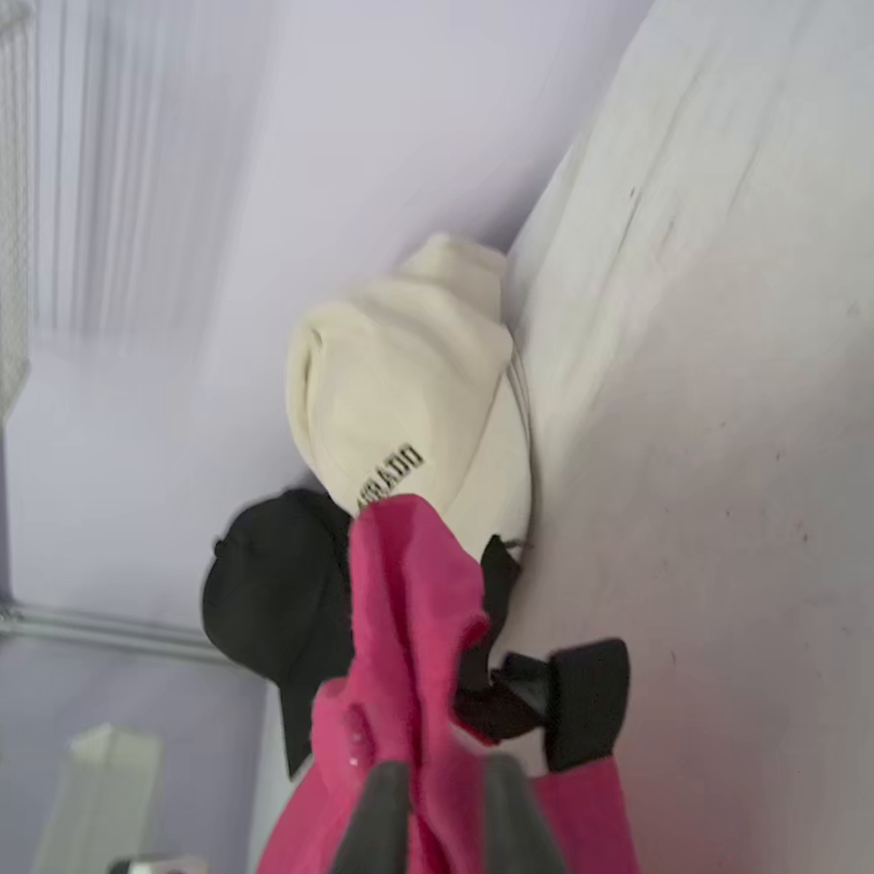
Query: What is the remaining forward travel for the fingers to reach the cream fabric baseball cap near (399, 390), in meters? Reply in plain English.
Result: Counting only the direction the gripper points, the cream fabric baseball cap near (399, 390) is ahead of the jaw tips by 0.271 meters.
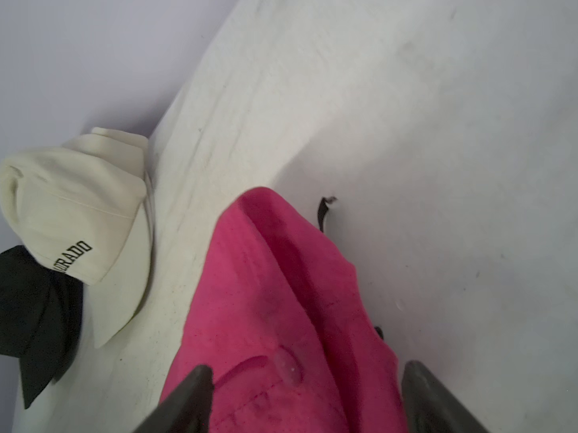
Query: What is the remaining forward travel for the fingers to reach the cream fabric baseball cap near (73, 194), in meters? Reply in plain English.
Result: Counting only the direction the gripper points, the cream fabric baseball cap near (73, 194) is ahead of the jaw tips by 0.210 meters.
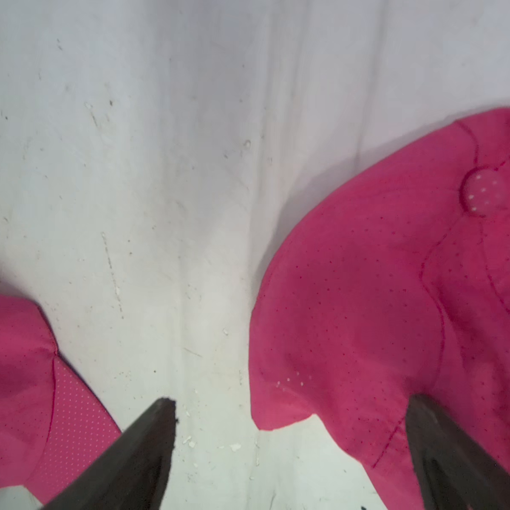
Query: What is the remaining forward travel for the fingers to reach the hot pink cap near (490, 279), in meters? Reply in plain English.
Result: Counting only the direction the gripper points, the hot pink cap near (490, 279) is ahead of the jaw tips by 0.029 meters.
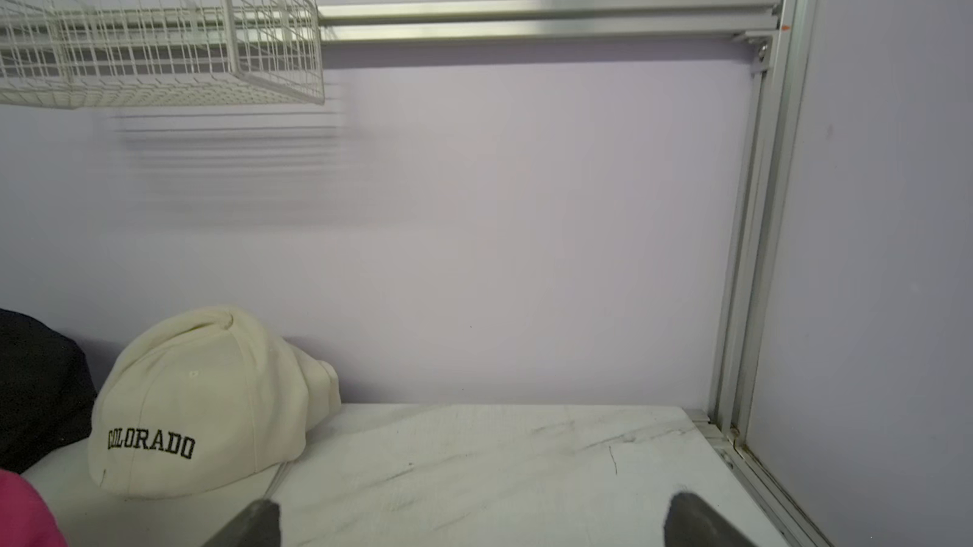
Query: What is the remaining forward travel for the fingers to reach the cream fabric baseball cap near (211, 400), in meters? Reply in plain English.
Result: Counting only the direction the gripper points, the cream fabric baseball cap near (211, 400) is ahead of the jaw tips by 0.201 meters.
